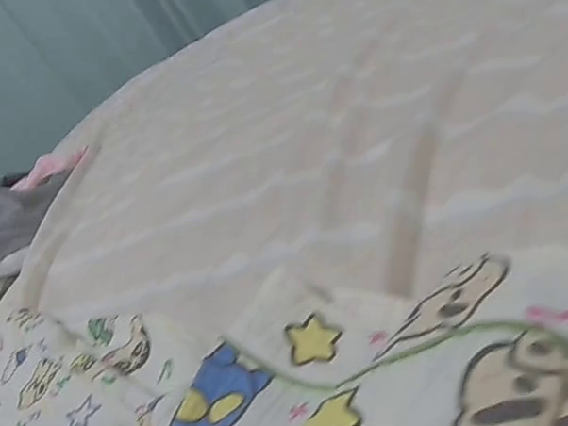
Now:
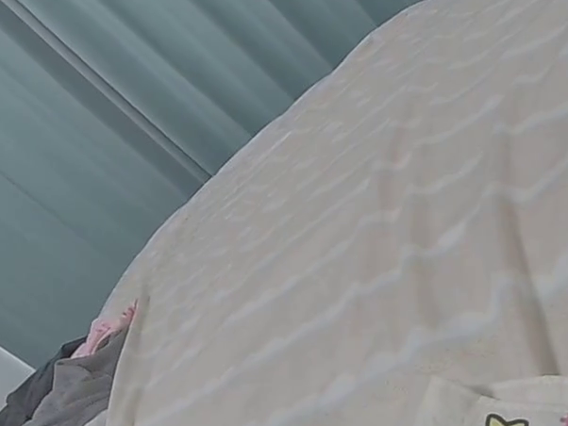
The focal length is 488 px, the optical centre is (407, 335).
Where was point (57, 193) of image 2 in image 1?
[41, 21]
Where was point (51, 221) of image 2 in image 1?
[28, 48]
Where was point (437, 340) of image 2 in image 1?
[319, 241]
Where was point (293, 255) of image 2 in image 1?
[237, 136]
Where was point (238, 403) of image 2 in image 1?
[142, 262]
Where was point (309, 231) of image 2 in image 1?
[259, 116]
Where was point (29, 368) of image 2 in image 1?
out of view
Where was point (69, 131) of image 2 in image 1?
out of view
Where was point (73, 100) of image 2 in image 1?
out of view
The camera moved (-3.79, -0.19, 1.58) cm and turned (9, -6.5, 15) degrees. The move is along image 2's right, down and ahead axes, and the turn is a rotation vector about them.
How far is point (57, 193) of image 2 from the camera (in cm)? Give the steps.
Match in image 1: (41, 21)
Lens distortion: too large to triangulate
Depth ≈ 159.6 cm
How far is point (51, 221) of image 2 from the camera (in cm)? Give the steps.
Match in image 1: (28, 48)
Lens distortion: too large to triangulate
Depth ≈ 168.0 cm
